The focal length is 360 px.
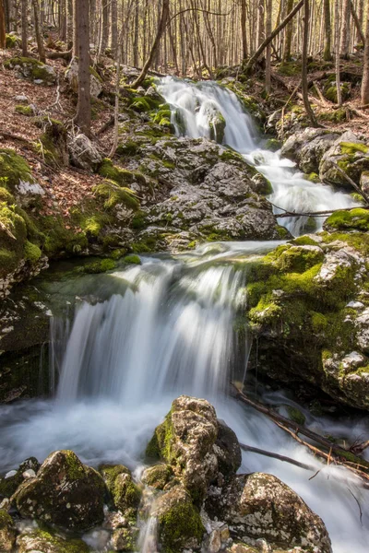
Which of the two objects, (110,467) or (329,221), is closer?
(110,467)

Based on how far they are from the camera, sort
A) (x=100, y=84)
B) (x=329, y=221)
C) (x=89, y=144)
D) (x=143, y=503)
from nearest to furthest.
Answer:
(x=143, y=503) < (x=329, y=221) < (x=89, y=144) < (x=100, y=84)

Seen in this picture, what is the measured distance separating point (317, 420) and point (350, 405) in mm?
505

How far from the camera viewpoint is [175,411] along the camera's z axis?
4.07 metres

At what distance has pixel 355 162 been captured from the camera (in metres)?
9.96

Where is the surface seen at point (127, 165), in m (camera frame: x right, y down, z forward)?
(-1.66, -3.26, 10.61)

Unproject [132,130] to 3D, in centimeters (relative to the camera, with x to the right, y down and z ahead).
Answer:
(-182, -509, 1261)

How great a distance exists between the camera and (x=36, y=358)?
546cm

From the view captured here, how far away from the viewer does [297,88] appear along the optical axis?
16062 mm

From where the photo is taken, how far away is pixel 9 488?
142 inches

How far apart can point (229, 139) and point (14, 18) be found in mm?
17529

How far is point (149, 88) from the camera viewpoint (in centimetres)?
1609

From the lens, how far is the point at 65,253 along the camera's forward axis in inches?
276

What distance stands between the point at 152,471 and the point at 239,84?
66.5 feet

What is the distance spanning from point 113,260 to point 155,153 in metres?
5.35

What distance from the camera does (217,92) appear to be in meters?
17.6

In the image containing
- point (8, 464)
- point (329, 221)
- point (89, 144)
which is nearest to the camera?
point (8, 464)

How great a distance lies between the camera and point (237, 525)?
3441 millimetres

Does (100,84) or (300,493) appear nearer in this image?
(300,493)

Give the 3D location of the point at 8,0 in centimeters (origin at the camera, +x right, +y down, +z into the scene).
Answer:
(-961, -1511, 1980)

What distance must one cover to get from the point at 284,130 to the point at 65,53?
1032 centimetres

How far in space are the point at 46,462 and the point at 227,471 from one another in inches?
74.9

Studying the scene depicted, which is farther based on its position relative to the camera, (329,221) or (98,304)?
(329,221)
